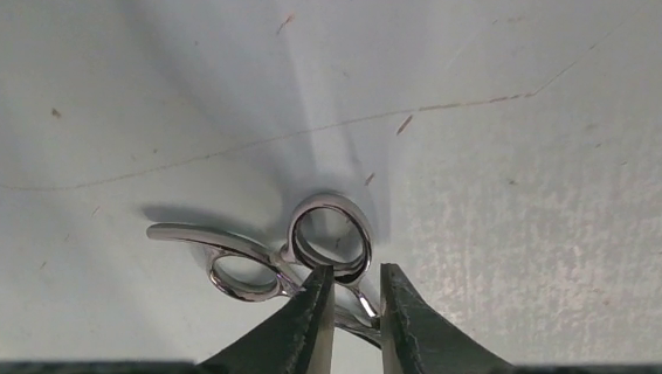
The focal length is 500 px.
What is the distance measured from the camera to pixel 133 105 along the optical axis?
0.13 meters

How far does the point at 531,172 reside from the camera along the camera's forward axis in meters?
0.13

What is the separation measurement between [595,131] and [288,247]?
0.09 m

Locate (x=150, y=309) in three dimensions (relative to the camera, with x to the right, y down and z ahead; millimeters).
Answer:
(-64, 44, 181)

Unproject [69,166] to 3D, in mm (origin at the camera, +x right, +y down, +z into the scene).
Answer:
(-72, -5, 143)

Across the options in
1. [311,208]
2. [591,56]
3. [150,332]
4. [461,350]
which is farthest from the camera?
[150,332]

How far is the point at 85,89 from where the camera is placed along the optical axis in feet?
0.42

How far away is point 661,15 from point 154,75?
0.12m

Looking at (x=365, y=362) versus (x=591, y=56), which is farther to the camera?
(x=365, y=362)

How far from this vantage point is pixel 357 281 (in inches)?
6.18

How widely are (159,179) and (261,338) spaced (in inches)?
2.83

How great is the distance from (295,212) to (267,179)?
13 mm

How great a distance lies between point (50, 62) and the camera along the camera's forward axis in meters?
0.12

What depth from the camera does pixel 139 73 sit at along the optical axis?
0.12 m

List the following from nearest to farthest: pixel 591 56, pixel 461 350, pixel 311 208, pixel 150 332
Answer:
pixel 461 350
pixel 591 56
pixel 311 208
pixel 150 332

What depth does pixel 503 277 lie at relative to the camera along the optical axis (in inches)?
6.29

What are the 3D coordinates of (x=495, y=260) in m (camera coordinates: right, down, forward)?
(0.052, 0.023, 0.155)

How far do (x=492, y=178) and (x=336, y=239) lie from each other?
0.162ft

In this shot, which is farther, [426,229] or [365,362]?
[365,362]

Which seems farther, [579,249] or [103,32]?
[579,249]

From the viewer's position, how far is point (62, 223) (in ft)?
0.52

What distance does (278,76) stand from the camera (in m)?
0.12
